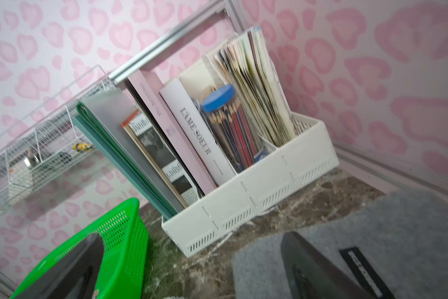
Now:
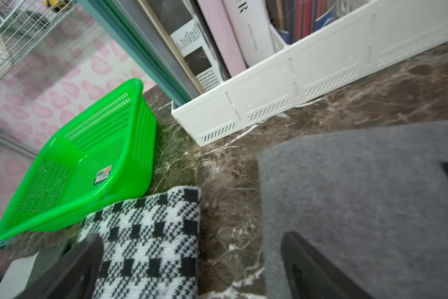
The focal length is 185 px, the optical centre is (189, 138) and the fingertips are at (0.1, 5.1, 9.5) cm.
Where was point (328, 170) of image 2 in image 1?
[276, 265]
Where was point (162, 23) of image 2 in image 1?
[156, 163]
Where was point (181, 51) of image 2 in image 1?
[169, 178]
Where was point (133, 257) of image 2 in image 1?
out of view
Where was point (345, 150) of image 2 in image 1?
[285, 247]
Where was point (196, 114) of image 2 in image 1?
[182, 225]
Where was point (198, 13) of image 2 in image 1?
[178, 158]
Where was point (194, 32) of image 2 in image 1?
[178, 166]
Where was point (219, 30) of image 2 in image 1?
[193, 166]
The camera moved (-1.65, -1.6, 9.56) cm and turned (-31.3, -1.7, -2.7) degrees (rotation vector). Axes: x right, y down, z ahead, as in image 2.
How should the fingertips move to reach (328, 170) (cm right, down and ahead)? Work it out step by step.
In image 1: (276, 265)
Lens distortion: small
Without the rotation = (276, 265) rotated by (31.3, 1.7, 2.7) degrees = (264, 152)
Disparity in x = 264 - 328 = -64 px
Pixels from centre = 264 - 189 = 75 px
Depth = (focal length * move right - pixels from centre * move ahead) / disparity = (185 * (-1.65) - 75 * 9.56) / (-64) = (-305.25 - 717) / (-64) = -1022.25 / (-64) = 16.0 cm
Right of the camera ~ 12.0 cm
Down from the camera ~ 2.6 cm
Offset = (right, down, depth) - fingertips = (12.0, 2.6, 16.0) - (0.1, 5.1, 9.5) = (11.9, -2.5, 6.5) cm
Is that point where the fingertips would close? no
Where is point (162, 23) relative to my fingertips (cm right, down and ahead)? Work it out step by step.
In image 1: (156, 163)
Lens distortion: small, but non-square pixels can throw off triangulation
Estimated depth ~ 23.9 cm
Right of the camera ~ -3.6 cm
Down from the camera ~ -13.8 cm
Offset = (right, down, depth) - fingertips = (-3.6, -13.8, 23.9) - (0.1, 5.1, 9.5) = (-3.7, -18.9, 14.4) cm
Is that point where the fingertips would close? no
